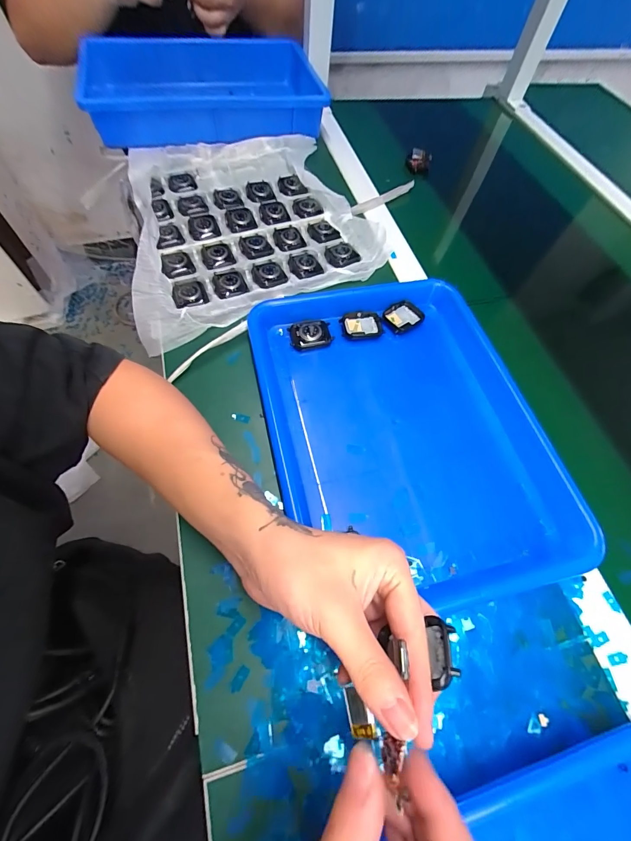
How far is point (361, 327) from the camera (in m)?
0.397
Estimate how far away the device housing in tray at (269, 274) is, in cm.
43.0
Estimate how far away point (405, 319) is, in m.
0.407
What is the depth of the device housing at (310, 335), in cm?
39.2
